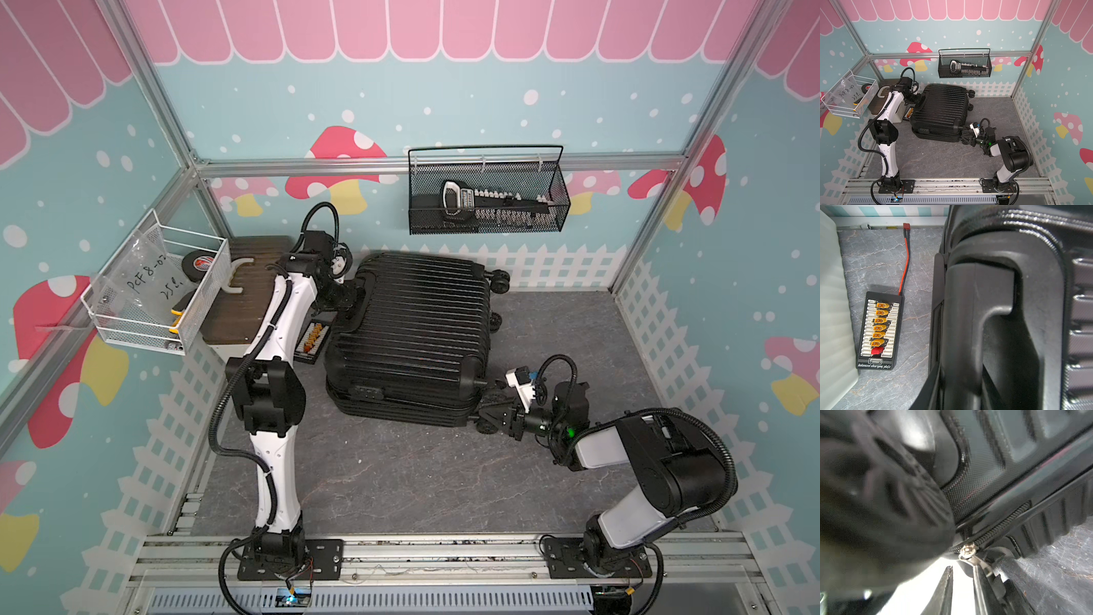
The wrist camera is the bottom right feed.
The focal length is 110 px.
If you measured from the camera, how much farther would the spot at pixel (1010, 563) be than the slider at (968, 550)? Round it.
approximately 8 centimeters
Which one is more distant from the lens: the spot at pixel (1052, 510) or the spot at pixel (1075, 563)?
the spot at pixel (1075, 563)
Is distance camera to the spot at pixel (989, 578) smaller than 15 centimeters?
yep
